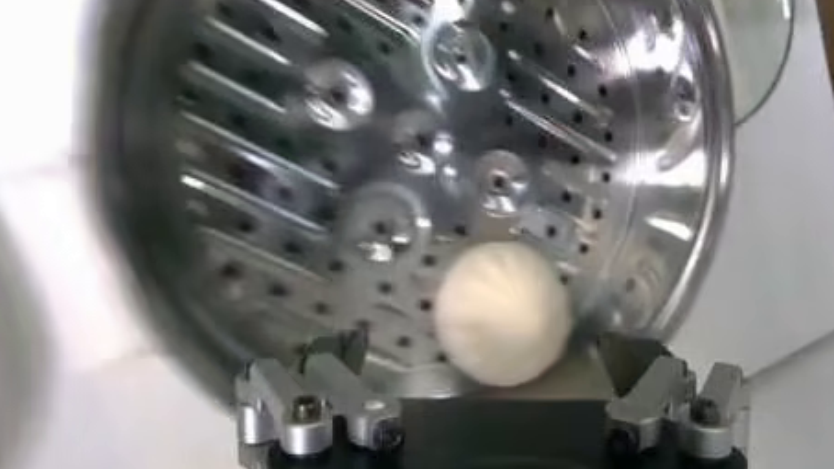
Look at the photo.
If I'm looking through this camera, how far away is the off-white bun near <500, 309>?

About 31.5 cm from the camera.

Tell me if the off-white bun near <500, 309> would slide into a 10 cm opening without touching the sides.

yep

